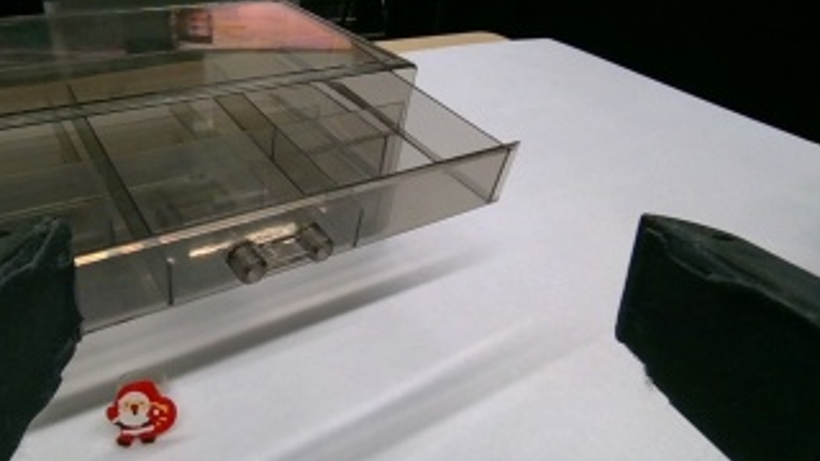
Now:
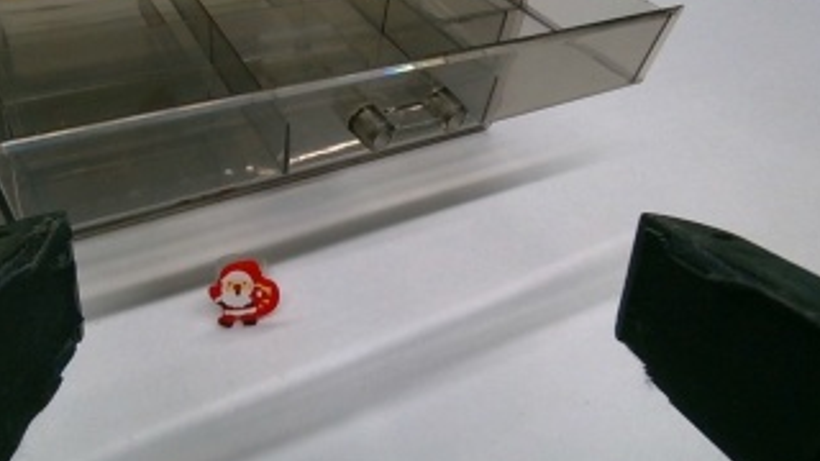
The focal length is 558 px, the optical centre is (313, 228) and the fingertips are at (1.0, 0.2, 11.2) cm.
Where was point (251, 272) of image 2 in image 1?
[147, 392]
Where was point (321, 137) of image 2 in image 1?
[202, 271]
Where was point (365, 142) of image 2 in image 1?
[240, 276]
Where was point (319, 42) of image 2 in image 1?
[212, 171]
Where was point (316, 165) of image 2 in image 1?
[199, 295]
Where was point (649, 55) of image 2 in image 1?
[498, 180]
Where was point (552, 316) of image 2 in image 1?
[436, 415]
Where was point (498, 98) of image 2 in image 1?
[369, 223]
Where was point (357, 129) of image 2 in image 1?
[234, 264]
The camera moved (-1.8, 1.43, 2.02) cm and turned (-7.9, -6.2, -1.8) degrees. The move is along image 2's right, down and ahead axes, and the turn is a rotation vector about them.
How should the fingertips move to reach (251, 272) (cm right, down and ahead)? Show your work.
In image 1: (147, 392)
Lens distortion: small
Without the rotation = (147, 392) rotated by (7.9, 6.2, 1.8) degrees = (211, 304)
Shift in x = 211 − 251 = -40 px
Pixels from centre = 211 − 313 = -102 px
Depth = (focal length × move right − pixels from centre × move ahead) / shift = (558 × (-1.8) − (-102) × 2.02) / (-40) = (-1004.4 − (-206.04)) / (-40) = -798.36 / (-40) = 20.0 cm
Right of the camera = (x − centre x) × depth / focal length = (251 − 313) × 20.0 / 558 = -2.2 cm
Down from the camera = (y − centre y) × depth / focal length = (272 − 228) × 20.0 / 558 = 1.6 cm
Offset = (right, down, depth) − fingertips = (-2.2, 1.6, 20.0) − (1.0, 0.2, 11.2) = (-3.2, 1.4, 8.8) cm
Between the fingers? no
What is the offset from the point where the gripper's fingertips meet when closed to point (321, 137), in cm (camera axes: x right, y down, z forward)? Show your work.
In image 1: (202, 271)
Lens distortion: small
Without the rotation = (202, 271) rotated by (7.9, 6.2, 1.8) degrees = (264, 191)
Shift in x = 264 − 321 = -57 px
Pixels from centre = 264 − 313 = -49 px
Depth = (focal length × move right − pixels from centre × move ahead) / shift = (558 × (-1.8) − (-49) × 2.02) / (-57) = (-1004.4 − (-98.98)) / (-57) = -905.42 / (-57) = 15.9 cm
Right of the camera = (x − centre x) × depth / focal length = (321 − 313) × 15.9 / 558 = 0.2 cm
Down from the camera = (y − centre y) × depth / focal length = (137 − 228) × 15.9 / 558 = -2.6 cm
Offset = (right, down, depth) − fingertips = (0.2, -2.6, 15.9) − (1.0, 0.2, 11.2) = (-0.8, -2.8, 4.7) cm
Between the fingers? no
